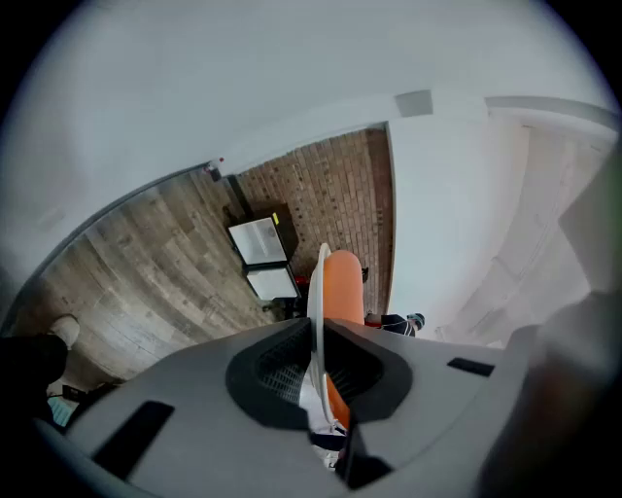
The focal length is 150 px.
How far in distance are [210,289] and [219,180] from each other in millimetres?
886

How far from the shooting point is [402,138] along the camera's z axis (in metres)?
0.77

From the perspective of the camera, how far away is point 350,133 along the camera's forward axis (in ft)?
3.05

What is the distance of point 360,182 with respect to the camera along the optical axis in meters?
1.15

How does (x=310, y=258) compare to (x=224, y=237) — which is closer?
(x=224, y=237)

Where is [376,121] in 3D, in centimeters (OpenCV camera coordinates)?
(40.6, -79.8, 70.9)

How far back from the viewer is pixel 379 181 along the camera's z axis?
44.23 inches

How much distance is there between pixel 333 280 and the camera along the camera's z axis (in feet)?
0.39

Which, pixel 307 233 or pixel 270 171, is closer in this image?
pixel 270 171

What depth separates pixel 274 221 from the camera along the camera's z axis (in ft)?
3.41

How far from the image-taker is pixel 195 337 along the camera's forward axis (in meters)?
0.72

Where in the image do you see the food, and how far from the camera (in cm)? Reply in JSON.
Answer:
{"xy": [345, 287], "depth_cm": 11.7}

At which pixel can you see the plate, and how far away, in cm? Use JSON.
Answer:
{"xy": [318, 291], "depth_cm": 10.5}

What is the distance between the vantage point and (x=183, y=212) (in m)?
0.79

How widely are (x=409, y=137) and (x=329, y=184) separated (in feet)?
2.33

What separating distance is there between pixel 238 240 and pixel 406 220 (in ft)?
4.85

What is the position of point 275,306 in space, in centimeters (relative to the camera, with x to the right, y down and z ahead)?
(-43.4, 70.6, 165.1)

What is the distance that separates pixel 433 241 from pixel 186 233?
6.925ft

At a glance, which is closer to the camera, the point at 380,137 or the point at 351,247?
the point at 380,137
